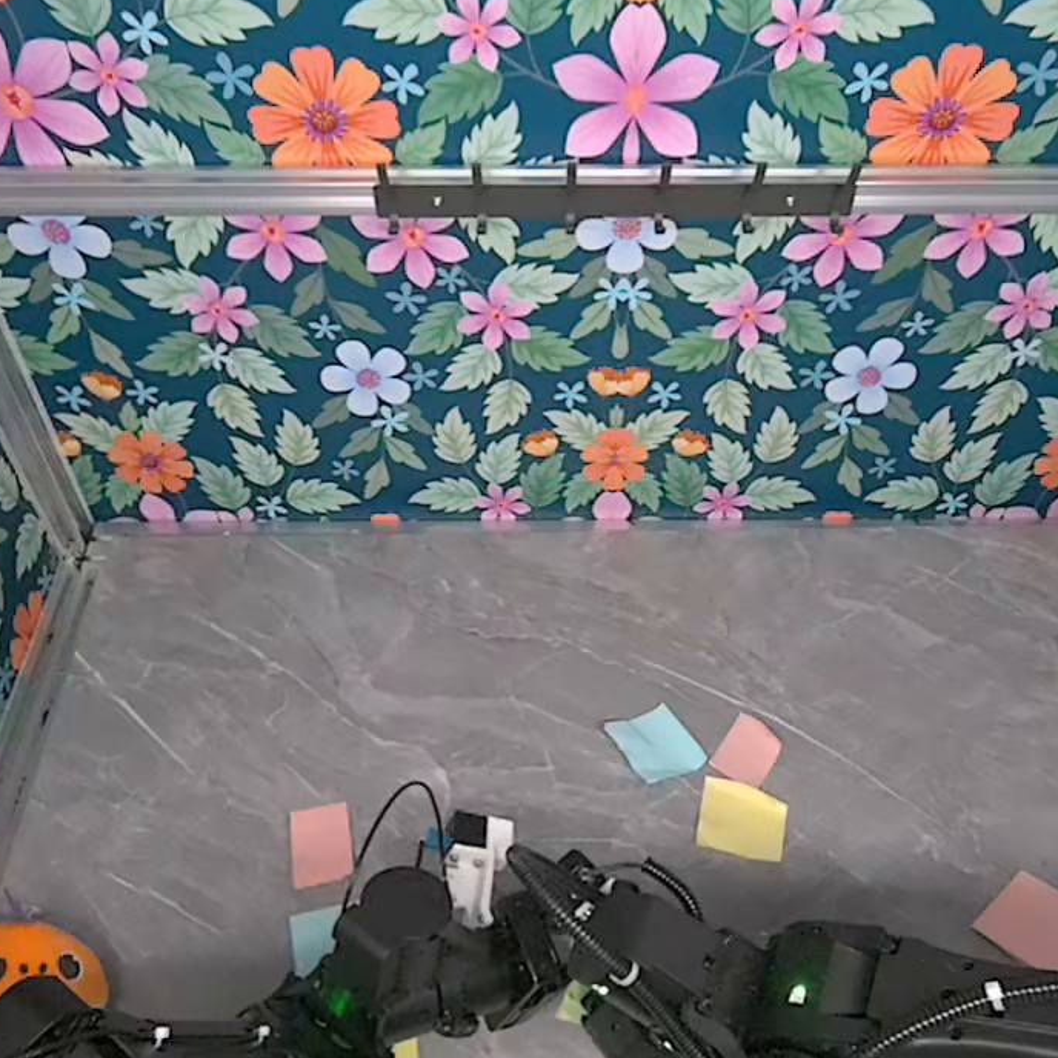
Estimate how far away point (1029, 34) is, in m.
0.865
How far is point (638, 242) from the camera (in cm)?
100.8
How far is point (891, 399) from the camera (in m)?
1.143
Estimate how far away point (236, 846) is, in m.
0.992
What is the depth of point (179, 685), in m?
1.101
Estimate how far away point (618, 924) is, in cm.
60.5
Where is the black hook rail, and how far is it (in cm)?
(480, 197), 93.6 cm
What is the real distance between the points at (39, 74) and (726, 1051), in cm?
87.3
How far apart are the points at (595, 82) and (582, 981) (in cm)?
68.7
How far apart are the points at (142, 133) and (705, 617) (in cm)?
67.1
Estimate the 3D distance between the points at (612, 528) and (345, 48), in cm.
55.1
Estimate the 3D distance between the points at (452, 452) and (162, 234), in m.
0.349
